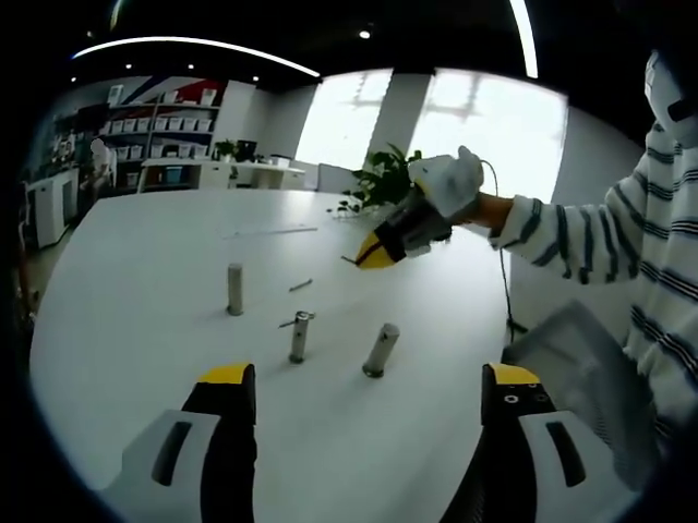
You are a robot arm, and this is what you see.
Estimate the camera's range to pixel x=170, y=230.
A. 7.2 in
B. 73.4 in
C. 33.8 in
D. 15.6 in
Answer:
D
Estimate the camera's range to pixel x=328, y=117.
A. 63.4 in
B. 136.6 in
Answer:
B
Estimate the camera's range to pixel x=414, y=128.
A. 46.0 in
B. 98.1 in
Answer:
B
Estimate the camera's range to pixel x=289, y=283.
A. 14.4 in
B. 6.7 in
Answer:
A
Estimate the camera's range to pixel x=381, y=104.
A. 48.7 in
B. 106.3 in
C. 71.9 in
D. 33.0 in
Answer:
B
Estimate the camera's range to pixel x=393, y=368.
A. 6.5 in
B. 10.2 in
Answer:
B
